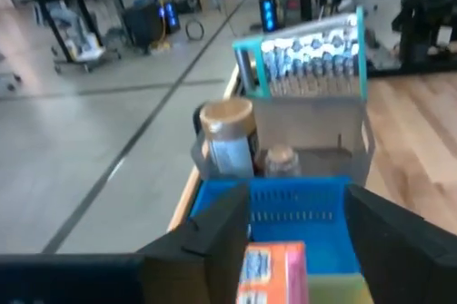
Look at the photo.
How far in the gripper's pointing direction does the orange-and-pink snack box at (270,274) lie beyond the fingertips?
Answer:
roughly 0.016 meters
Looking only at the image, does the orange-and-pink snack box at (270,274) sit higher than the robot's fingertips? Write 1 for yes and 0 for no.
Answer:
0
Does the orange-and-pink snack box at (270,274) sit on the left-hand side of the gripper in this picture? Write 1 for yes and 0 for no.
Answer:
1
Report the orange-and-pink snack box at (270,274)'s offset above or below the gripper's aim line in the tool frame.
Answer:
0.054 meters down
